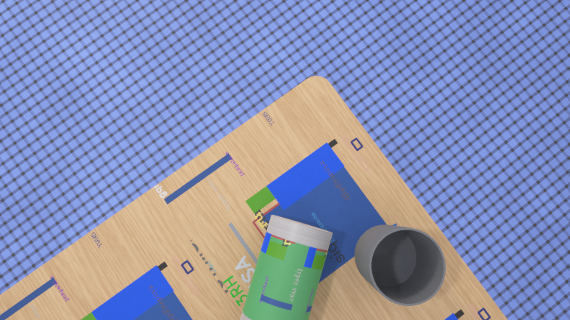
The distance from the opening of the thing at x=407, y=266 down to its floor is 7cm.
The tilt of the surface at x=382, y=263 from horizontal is 0 degrees.
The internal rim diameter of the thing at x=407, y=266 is 5cm.
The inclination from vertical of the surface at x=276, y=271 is 68 degrees.
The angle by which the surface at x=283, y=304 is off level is 5 degrees.
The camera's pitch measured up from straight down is 6 degrees.
